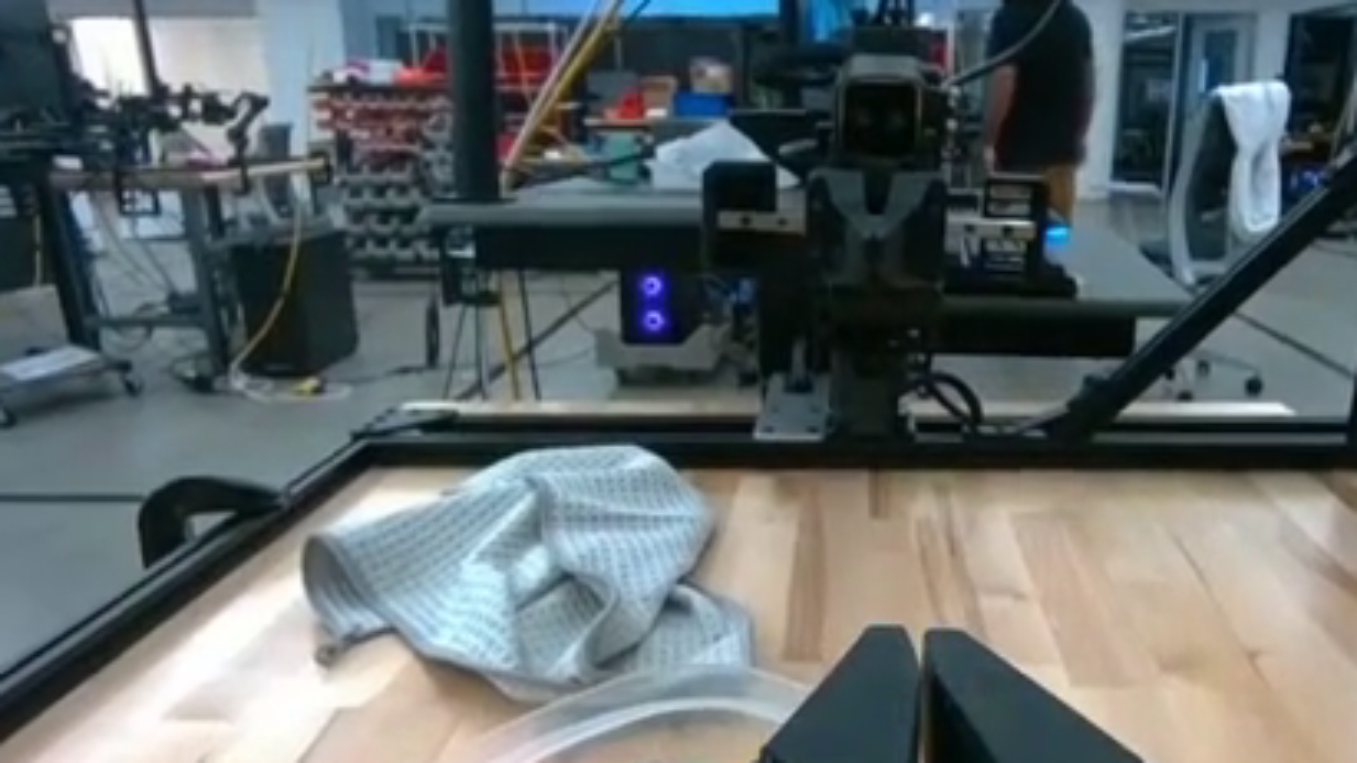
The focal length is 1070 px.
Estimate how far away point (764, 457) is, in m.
0.783
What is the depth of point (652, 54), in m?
4.287
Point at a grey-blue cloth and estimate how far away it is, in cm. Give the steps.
Location: (526, 573)
Endpoints: (320, 614), (703, 545)
Size in the image = sqrt((703 - 320)**2 + (614 - 545)**2) = 389 px
Real size ~ 20.2 cm
Depth = focal length * real size / size in the image = 1070 * 20.2 / 389 = 55.6 cm
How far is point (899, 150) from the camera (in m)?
0.571
